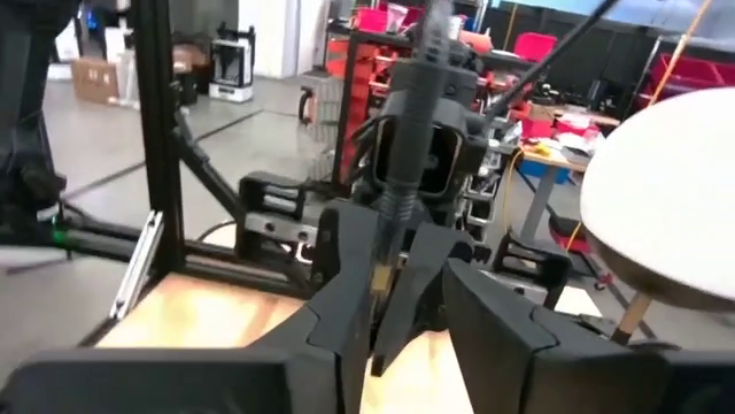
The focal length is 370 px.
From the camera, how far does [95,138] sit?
10.550ft

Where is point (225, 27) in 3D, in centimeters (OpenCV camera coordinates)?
(-187.4, -237.3, 479.4)

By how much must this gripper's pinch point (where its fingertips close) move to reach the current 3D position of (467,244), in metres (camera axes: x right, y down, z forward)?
(0.038, -0.001, 0.072)

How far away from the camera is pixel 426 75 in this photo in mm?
101

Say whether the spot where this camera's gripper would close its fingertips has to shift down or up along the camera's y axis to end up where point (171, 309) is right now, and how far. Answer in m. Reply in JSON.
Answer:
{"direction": "down", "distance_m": 0.123}

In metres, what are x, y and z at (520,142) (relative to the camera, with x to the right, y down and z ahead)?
(0.882, -0.390, 2.149)

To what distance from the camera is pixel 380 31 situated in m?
2.142

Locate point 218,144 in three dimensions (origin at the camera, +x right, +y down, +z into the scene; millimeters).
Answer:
(-1386, -596, 3398)

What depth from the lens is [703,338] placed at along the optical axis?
198.5 cm

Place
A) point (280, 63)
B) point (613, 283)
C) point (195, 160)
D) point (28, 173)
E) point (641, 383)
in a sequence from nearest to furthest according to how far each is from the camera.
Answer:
point (641, 383) < point (195, 160) < point (28, 173) < point (613, 283) < point (280, 63)

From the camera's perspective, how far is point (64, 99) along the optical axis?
403.6 centimetres

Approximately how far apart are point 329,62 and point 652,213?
95.65 inches

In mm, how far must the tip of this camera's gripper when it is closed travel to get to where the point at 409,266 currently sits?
56

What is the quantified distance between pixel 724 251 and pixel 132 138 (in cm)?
392.8

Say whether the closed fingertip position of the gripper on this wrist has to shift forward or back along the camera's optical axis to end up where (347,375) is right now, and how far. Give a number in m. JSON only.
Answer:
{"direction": "back", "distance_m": 0.044}

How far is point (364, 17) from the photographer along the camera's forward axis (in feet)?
7.175

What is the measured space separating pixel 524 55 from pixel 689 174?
1812 millimetres

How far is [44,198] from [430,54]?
705 millimetres

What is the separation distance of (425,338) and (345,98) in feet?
6.665

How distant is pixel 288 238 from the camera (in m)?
0.220

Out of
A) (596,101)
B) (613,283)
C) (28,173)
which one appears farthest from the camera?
(596,101)

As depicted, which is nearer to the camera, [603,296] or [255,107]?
[603,296]

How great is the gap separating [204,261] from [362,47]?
1.961 metres

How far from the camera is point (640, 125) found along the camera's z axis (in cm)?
32.5

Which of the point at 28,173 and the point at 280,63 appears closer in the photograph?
the point at 28,173

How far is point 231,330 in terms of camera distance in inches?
19.74

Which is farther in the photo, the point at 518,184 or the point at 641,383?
the point at 518,184
